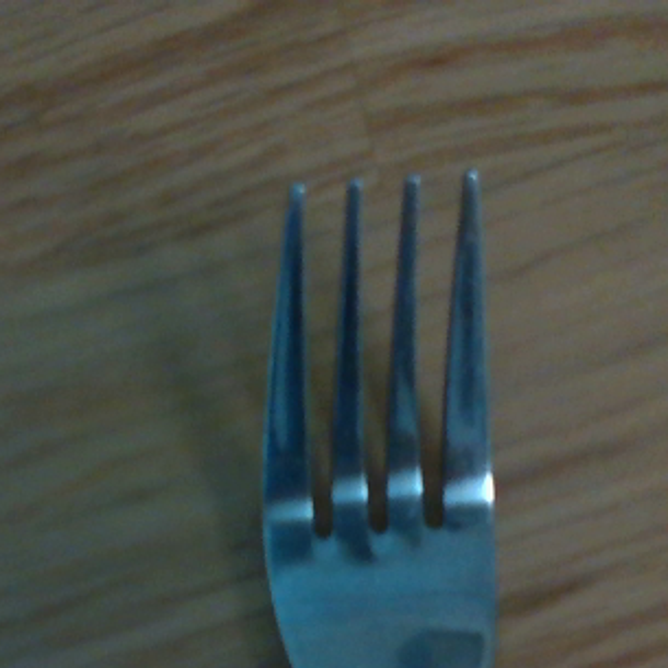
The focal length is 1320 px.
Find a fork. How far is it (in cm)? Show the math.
Pixel: (386, 614)
Endpoints: (276, 615), (495, 610)
Size in the image = sqrt((495 - 276)**2 + (615 - 610)**2) = 219 px
Actual size ~ 2.5 cm
Distance = focal length * actual size / size in the image = 1320 * 2.5 / 219 = 15.1 cm
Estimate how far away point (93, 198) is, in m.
0.17
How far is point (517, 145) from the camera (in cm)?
17.0
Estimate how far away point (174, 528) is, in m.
0.17
